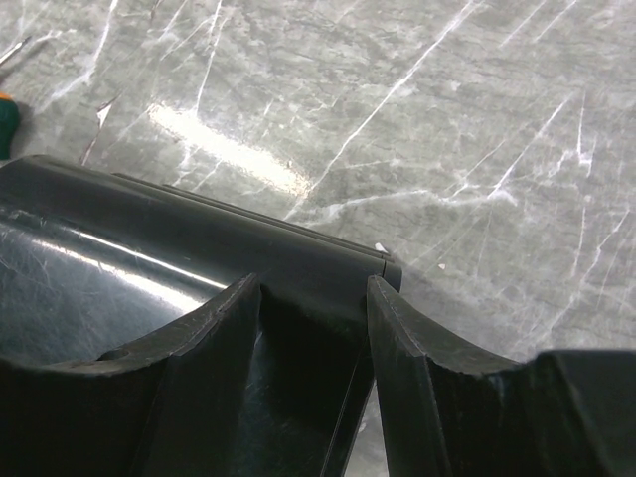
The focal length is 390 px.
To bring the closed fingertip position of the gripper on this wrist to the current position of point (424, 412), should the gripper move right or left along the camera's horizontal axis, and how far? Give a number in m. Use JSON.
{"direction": "right", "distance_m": 0.021}

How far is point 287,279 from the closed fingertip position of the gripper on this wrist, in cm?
1.2

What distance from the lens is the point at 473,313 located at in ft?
1.055

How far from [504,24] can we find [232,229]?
292 millimetres

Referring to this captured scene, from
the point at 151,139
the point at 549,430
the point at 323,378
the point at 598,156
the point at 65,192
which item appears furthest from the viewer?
the point at 151,139

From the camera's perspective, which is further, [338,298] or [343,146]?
[343,146]

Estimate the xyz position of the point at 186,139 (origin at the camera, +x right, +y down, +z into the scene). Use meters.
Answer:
(-0.125, -0.087, 0.350)

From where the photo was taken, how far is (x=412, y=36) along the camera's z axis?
325 millimetres

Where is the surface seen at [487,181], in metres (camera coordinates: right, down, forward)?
(0.133, -0.045, 0.319)

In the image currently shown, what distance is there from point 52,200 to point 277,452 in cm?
14.5

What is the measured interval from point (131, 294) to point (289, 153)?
0.683ft

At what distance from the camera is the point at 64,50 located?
0.365 metres

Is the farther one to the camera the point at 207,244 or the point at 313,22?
the point at 313,22

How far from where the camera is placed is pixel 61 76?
365mm

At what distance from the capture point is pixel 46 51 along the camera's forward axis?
0.367m

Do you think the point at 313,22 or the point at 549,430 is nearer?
the point at 549,430

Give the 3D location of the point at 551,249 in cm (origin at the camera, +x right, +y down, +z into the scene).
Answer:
(18.3, 1.1, 31.4)

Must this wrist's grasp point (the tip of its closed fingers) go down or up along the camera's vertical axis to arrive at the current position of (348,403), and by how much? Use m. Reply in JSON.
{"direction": "down", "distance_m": 0.047}

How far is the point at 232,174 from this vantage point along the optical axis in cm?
34.5

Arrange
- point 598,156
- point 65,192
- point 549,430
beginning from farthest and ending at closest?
point 598,156 → point 65,192 → point 549,430

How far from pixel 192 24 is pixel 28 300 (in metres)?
0.284

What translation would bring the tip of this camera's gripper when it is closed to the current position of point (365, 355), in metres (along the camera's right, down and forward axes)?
(0.021, 0.028, 0.002)

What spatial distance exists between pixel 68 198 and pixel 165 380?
143 millimetres

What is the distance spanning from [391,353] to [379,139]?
261 millimetres

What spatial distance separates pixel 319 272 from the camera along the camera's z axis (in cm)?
15.7

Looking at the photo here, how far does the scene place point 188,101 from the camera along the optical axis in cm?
35.0

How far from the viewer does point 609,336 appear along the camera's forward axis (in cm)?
30.9
